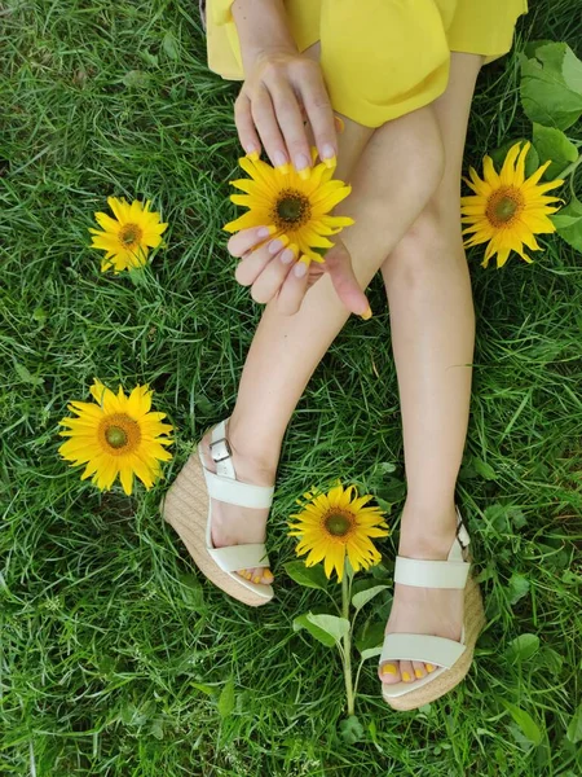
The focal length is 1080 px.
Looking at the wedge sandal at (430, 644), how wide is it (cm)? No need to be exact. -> roughly 10 cm
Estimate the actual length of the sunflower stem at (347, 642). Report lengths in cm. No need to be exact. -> roughly 17 cm
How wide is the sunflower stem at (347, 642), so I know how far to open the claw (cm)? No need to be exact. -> roughly 1 cm
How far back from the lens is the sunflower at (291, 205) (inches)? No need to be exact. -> roughly 38 in
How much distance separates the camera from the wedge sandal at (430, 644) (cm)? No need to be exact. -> roughly 117 cm
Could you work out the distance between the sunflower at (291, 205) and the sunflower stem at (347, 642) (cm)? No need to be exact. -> roughly 51 cm
